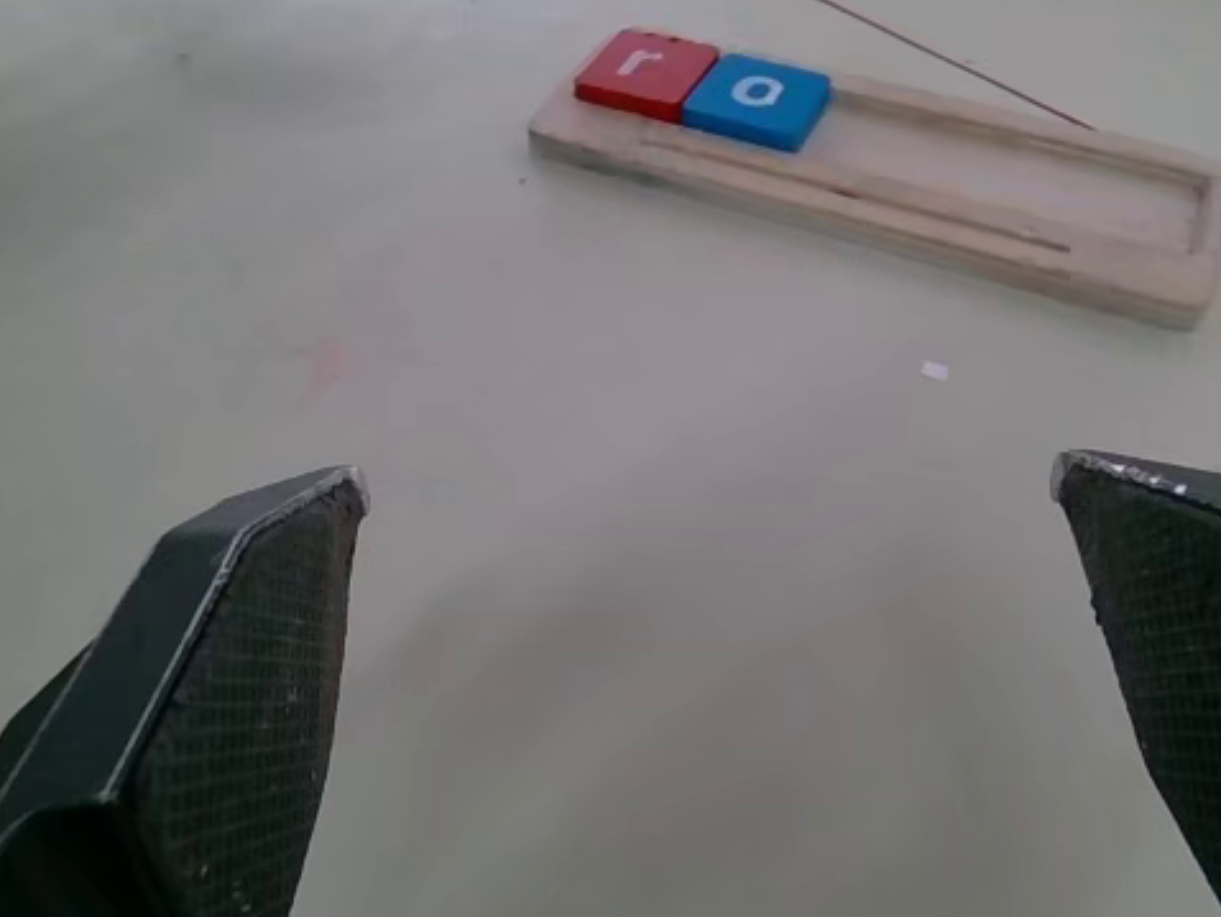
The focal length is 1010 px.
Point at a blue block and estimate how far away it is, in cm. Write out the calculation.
Location: (749, 98)
Endpoints: (698, 86), (821, 117)
Apparent size = √((821 - 698)² + (117 - 86)²) = 127 px
Actual size ≈ 3.3 cm
Depth = focal length × actual size / apparent size = 1010 × 3.3 / 127 = 26.2 cm
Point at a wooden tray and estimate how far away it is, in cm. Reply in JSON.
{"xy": [1056, 208], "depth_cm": 23.7}
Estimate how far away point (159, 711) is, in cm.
6.1
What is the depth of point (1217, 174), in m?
0.24
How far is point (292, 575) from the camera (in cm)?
8.1
